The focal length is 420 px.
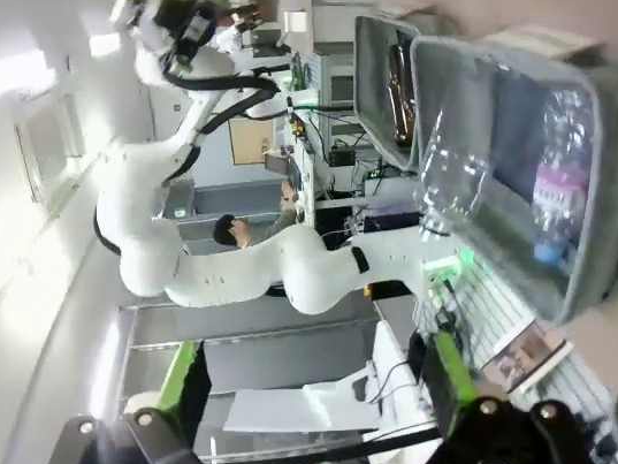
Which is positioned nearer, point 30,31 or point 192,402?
point 192,402

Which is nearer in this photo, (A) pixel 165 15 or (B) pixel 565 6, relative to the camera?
(B) pixel 565 6

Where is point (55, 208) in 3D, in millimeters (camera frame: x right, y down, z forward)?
(-1767, -156, 2526)

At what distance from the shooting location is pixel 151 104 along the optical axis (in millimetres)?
4929

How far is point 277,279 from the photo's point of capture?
0.847 m

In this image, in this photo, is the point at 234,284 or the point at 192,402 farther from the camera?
the point at 234,284

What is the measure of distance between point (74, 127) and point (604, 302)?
337.5 cm

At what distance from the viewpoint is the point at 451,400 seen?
0.337 ft

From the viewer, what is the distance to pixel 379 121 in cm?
78.0

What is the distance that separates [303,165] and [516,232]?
6.854 feet

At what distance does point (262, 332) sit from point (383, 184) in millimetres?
2109

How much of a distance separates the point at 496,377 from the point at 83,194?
3.284m

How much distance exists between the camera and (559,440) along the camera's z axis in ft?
0.252

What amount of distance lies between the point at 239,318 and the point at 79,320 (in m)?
1.570

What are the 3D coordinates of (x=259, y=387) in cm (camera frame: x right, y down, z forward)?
(-41.9, 132.0, 334.5)

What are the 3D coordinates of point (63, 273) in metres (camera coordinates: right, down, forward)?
(-1.742, 0.299, 2.591)

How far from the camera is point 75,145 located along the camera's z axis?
283.5cm

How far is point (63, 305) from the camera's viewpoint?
8.654ft

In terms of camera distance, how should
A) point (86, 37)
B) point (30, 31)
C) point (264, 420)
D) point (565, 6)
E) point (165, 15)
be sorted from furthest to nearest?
point (86, 37) → point (30, 31) → point (264, 420) → point (165, 15) → point (565, 6)

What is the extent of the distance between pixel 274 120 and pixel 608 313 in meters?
2.721

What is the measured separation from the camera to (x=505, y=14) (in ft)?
1.348

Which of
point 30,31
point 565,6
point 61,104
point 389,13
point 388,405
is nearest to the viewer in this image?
point 565,6

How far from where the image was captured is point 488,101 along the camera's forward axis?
462 mm
